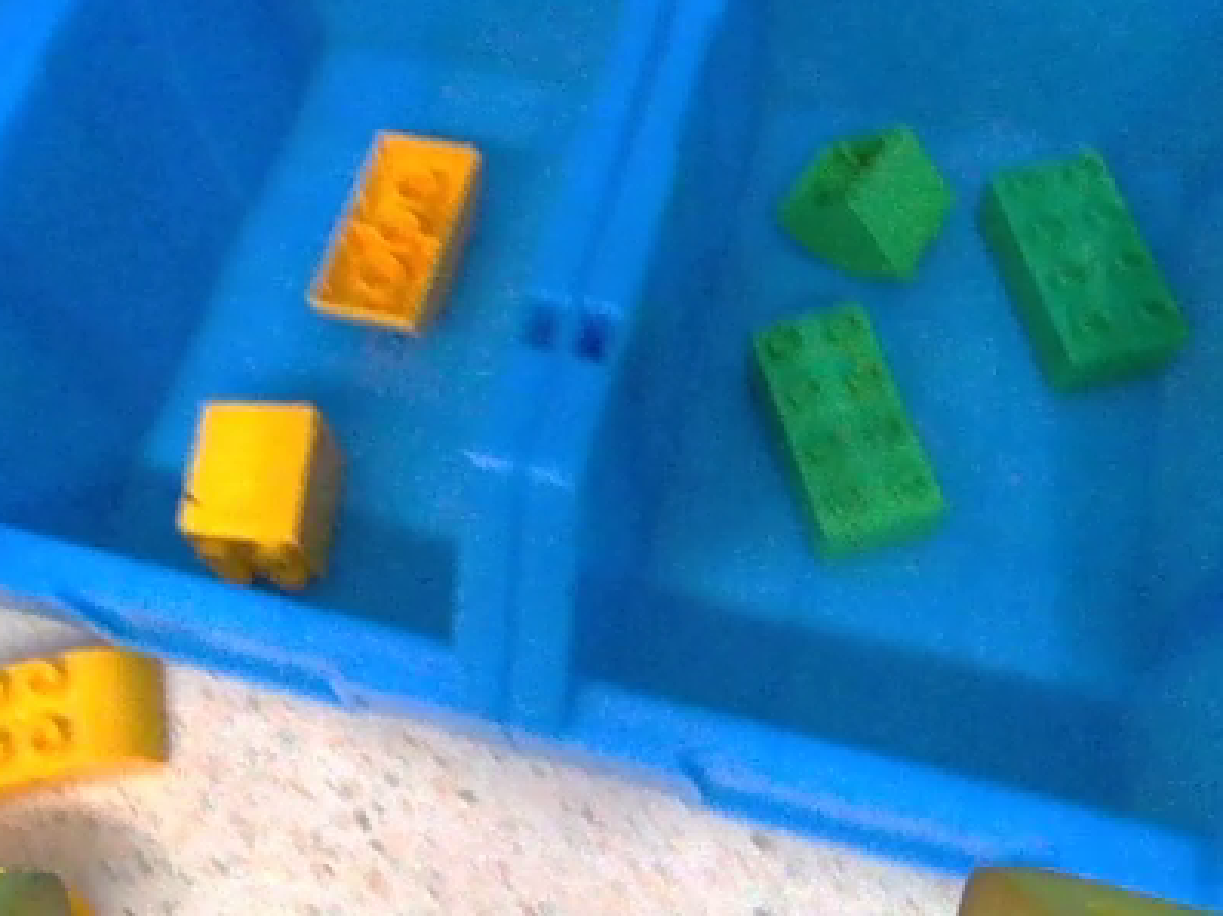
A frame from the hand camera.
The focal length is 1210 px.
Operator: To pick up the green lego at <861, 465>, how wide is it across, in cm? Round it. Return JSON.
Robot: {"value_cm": 3}
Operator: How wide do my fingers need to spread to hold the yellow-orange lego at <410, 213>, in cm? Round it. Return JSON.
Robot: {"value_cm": 4}
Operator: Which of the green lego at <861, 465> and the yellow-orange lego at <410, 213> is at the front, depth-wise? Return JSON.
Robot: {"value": "green lego"}
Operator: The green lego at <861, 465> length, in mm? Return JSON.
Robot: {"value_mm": 65}
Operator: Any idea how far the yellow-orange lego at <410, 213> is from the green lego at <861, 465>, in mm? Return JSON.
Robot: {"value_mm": 150}
